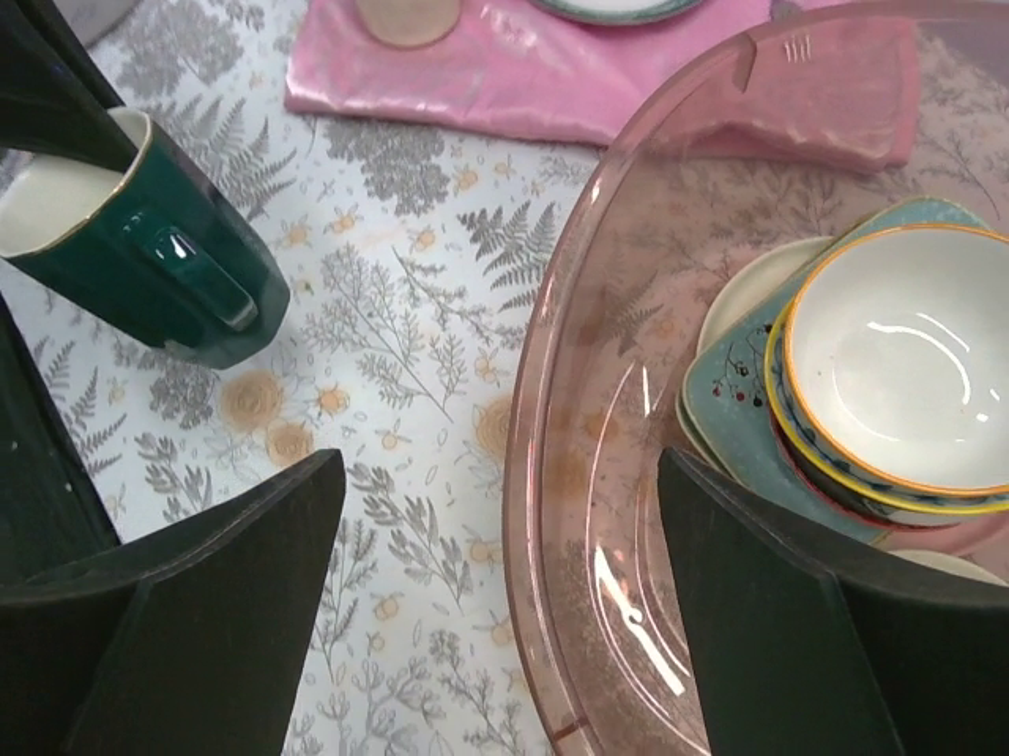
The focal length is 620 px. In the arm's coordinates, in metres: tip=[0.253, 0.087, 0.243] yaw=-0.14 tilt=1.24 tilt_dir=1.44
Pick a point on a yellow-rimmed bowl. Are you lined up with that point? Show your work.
Yellow-rimmed bowl: at (919, 511)
Spot straight below the gripper: (504, 512)
Error right in the picture ≈ 0.160 m
Error up in the picture ≈ 0.005 m
Picture right, in the arm's axes = (cos(yaw), sin(yaw)) = (cos(-0.14), sin(-0.14)) = (0.990, -0.140)
Picture up, in the arm's axes = (-sin(yaw), cos(yaw)) = (0.140, 0.990)
Move = error right × picture right + error up × picture up = 0.160 × (0.990, -0.140) + 0.005 × (0.140, 0.990) = (0.159, -0.017) m
Goal = tip + move = (0.253, 0.087) + (0.159, -0.017) = (0.412, 0.070) m
Length of the move = √(0.159² + (-0.017)²) = 0.160 m
Lined up (within 0.02 m)? 0.160 ≥ 0.02, so no
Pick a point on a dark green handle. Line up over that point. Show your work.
Dark green handle: at (166, 244)
Spot straight below the gripper: (504, 512)
Error right in the picture ≈ -0.138 m
Error up in the picture ≈ 0.106 m
Picture right, in the arm's axes = (cos(yaw), sin(yaw)) = (cos(-0.14), sin(-0.14)) = (0.990, -0.140)
Picture up, in the arm's axes = (-sin(yaw), cos(yaw)) = (0.140, 0.990)
Move = error right × picture right + error up × picture up = -0.138 × (0.990, -0.140) + 0.106 × (0.140, 0.990) = (-0.122, 0.124) m
Goal = tip + move = (0.253, 0.087) + (-0.122, 0.124) = (0.131, 0.211) m
Length of the move = √((-0.122)² + 0.124²) = 0.174 m
Already lined up (within 0.02 m)? 0.174 ≥ 0.02, so no
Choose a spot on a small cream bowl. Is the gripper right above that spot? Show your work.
Small cream bowl: at (899, 322)
Spot straight below the gripper: (504, 512)
Error right in the picture ≈ 0.163 m
Error up in the picture ≈ 0.082 m
Picture right, in the arm's axes = (cos(yaw), sin(yaw)) = (cos(-0.14), sin(-0.14)) = (0.990, -0.140)
Picture up, in the arm's axes = (-sin(yaw), cos(yaw)) = (0.140, 0.990)
Move = error right × picture right + error up × picture up = 0.163 × (0.990, -0.140) + 0.082 × (0.140, 0.990) = (0.173, 0.058) m
Goal = tip + move = (0.253, 0.087) + (0.173, 0.058) = (0.426, 0.145) m
Length of the move = √(0.173² + 0.058²) = 0.182 m
Lined up (within 0.02 m)? 0.182 ≥ 0.02, so no
